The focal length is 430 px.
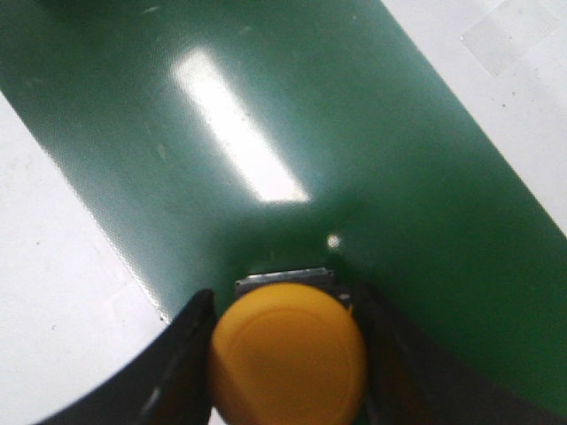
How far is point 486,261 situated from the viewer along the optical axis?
0.577ft

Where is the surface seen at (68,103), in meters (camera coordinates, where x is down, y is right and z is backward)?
(-0.040, -0.087, -0.175)

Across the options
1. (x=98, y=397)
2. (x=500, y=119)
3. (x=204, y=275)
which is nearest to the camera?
(x=98, y=397)

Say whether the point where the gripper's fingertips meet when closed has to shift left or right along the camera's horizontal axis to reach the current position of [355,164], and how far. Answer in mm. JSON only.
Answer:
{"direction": "right", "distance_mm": 27}

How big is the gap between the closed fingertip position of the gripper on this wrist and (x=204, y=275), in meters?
0.066

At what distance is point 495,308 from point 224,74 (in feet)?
0.472

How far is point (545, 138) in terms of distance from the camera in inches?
9.57

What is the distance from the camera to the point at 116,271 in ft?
0.816

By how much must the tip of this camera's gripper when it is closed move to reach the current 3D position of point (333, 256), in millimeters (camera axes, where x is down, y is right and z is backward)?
(-10, 18, -57)

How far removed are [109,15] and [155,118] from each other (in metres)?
0.046

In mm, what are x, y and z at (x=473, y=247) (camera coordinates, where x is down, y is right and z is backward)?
(18, 75, -176)

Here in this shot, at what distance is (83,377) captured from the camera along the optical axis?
248mm

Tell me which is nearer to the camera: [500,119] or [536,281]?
[536,281]

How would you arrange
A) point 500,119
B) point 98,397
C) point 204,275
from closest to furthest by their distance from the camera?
point 98,397 → point 204,275 → point 500,119

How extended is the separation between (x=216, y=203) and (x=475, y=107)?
159 mm

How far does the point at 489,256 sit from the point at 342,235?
0.060m

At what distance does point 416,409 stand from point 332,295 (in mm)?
60

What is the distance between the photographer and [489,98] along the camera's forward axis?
9.56 inches

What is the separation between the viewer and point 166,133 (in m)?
0.175

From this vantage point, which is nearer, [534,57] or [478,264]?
[478,264]

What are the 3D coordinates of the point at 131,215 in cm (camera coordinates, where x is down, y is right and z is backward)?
(0.5, -6.2, -17.4)

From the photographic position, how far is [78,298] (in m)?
0.249

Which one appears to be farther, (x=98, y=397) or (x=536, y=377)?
(x=536, y=377)

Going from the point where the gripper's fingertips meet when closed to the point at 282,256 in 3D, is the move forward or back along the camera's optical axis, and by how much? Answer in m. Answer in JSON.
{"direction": "forward", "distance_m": 0.057}

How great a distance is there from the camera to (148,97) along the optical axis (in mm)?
175

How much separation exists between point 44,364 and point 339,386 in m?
0.224

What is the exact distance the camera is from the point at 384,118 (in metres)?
0.175
